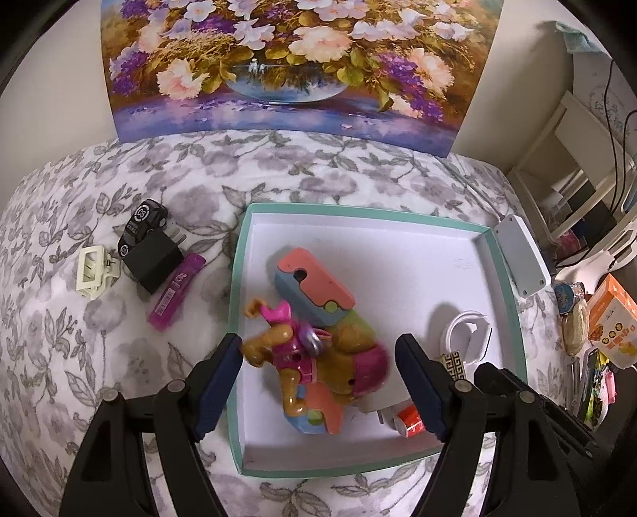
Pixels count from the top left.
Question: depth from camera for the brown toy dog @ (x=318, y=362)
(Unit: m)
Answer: 0.112 meters

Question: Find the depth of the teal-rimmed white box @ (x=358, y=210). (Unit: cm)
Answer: 23.6 centimeters

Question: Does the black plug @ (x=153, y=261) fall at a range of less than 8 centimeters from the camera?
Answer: no

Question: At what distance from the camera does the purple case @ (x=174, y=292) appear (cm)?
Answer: 19.4 centimeters

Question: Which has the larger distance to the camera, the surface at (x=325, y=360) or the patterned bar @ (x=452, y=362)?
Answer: the patterned bar @ (x=452, y=362)

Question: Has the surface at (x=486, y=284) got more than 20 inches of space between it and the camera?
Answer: no

